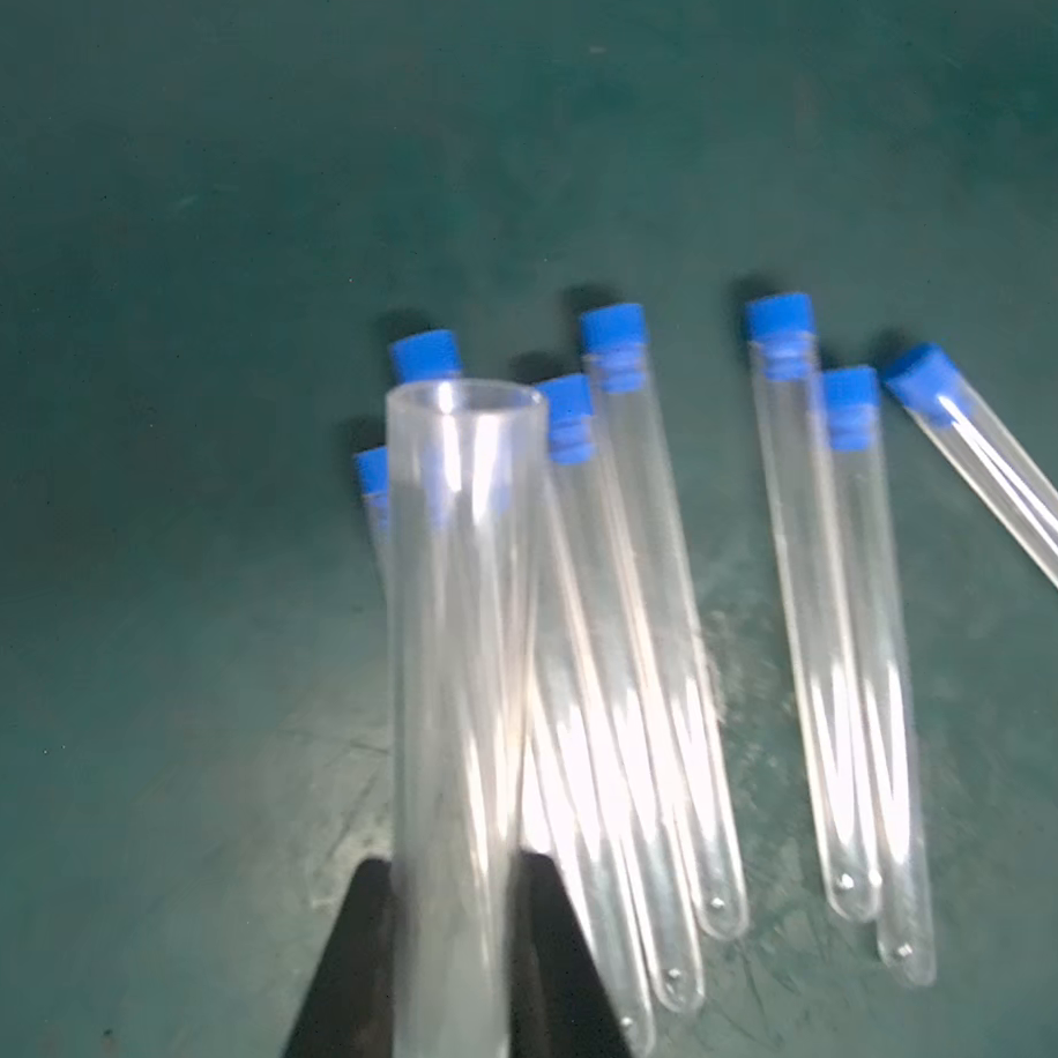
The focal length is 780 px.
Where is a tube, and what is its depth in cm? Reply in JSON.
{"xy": [626, 403], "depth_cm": 20.2}
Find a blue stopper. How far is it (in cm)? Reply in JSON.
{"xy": [926, 385], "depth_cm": 20.6}
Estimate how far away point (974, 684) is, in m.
0.216
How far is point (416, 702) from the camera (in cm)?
8.5
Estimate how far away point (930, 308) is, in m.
0.213
